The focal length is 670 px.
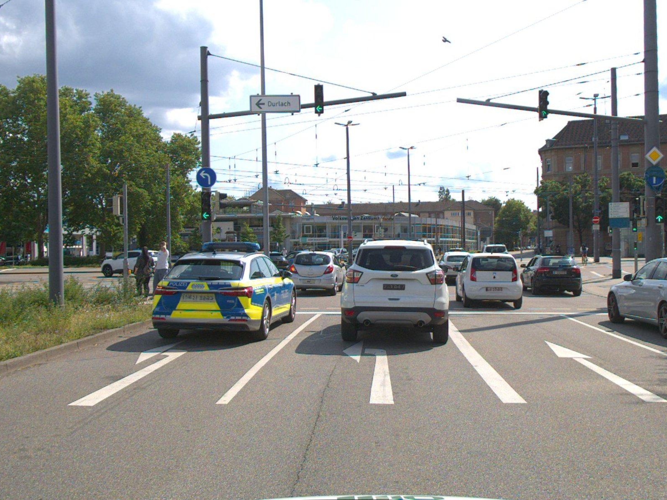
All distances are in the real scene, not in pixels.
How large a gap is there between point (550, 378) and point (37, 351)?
7.00 m

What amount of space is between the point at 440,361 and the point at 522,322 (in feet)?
19.5

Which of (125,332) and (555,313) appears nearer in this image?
(125,332)

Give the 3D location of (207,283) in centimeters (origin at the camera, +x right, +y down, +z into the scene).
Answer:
(-195, 50, 1052)

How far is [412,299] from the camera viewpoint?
412 inches

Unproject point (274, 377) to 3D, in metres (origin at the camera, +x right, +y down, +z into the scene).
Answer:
(-0.72, 1.48, 8.22)

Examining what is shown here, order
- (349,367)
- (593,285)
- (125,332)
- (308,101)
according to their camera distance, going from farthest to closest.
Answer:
(593,285) > (308,101) > (125,332) > (349,367)

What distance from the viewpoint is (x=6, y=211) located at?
73.4m

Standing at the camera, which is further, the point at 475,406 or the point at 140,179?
the point at 140,179

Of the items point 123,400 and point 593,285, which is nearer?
point 123,400

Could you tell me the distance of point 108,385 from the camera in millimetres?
7726

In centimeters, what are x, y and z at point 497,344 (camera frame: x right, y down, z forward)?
(273, 151, 1117)

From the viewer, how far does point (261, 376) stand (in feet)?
27.1

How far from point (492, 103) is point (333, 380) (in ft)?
48.3

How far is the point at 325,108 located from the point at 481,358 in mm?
12212

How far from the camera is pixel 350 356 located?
9.89 metres

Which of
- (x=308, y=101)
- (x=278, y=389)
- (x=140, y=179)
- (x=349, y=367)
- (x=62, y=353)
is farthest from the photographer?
(x=140, y=179)

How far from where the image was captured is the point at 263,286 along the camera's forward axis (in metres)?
11.2

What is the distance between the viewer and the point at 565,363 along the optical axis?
363 inches

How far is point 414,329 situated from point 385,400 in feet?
13.8

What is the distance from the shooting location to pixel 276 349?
34.3 feet

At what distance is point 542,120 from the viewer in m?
20.4

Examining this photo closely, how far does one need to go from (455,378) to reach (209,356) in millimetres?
3839
